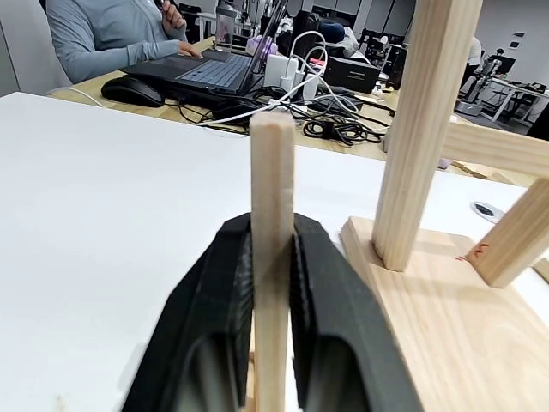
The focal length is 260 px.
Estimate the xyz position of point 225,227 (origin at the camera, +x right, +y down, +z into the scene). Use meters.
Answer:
(-0.015, 0.005, 0.082)

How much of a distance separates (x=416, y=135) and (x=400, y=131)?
1.2cm

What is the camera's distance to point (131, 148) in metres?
0.366

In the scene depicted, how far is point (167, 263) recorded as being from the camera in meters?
0.221

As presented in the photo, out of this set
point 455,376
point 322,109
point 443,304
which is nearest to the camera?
point 455,376

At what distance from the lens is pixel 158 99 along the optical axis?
52.7cm

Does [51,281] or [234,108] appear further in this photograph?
[234,108]

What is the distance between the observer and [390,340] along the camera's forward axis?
51 mm

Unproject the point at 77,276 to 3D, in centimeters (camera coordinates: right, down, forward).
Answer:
(-14.6, 4.9, 19.5)

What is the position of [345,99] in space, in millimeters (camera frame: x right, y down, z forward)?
(230, -356, 817)

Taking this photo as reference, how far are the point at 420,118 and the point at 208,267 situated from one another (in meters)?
0.157

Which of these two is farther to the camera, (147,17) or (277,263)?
(147,17)

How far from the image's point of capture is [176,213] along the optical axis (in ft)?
0.898

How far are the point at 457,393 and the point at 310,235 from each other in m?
0.158

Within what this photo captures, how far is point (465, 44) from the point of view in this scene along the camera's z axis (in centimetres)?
13.5

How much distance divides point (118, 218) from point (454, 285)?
313 mm

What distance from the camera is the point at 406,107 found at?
0.164 metres

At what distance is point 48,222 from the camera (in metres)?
0.232

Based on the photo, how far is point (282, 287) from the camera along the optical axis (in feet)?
0.272

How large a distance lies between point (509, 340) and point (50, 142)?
1.718ft

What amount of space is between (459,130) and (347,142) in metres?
0.410

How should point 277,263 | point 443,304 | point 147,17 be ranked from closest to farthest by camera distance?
point 277,263
point 443,304
point 147,17

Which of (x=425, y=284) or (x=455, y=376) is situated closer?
(x=455, y=376)
